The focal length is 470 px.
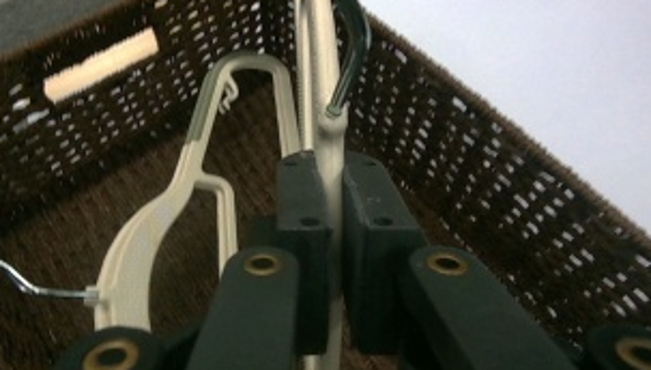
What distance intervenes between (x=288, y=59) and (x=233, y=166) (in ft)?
0.322

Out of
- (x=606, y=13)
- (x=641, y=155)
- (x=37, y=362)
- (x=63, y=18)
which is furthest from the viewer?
(x=63, y=18)

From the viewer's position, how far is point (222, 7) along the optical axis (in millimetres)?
319

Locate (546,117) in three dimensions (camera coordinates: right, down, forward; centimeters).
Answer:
(17.0, -5.3, 37.1)

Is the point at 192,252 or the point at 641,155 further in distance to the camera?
the point at 641,155

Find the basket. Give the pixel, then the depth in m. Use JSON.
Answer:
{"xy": [488, 158], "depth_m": 0.263}

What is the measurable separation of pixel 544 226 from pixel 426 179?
0.081 metres

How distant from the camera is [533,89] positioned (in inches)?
15.12

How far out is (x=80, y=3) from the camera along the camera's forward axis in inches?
53.87

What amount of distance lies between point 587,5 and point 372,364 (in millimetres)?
371

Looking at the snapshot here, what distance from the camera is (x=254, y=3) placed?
0.337 meters

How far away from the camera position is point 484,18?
42.3 cm

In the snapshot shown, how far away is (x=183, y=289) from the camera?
0.298 metres

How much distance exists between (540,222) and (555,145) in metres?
0.125

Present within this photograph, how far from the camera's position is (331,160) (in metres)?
0.105

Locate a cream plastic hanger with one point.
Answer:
(319, 61)

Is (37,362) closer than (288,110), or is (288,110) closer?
(37,362)

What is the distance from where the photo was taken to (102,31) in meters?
0.265

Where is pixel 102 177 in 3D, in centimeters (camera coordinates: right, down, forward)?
(-16.6, -0.5, 33.4)
